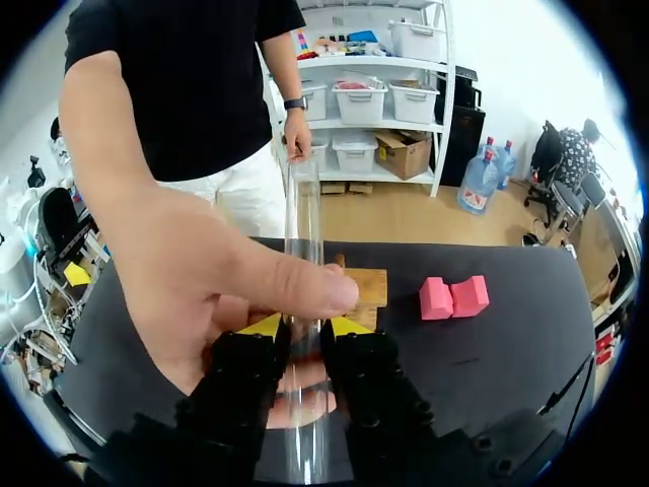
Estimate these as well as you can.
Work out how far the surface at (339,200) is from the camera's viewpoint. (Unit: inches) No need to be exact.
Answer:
62 in.
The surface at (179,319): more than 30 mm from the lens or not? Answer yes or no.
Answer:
Yes.
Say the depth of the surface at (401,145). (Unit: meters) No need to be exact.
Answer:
I'd say 1.18 m.
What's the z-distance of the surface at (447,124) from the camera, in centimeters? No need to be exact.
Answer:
102 cm from the camera.
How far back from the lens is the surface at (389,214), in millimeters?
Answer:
Roughly 1405 mm.
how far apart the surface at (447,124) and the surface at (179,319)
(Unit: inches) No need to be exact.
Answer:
It's about 60 in.
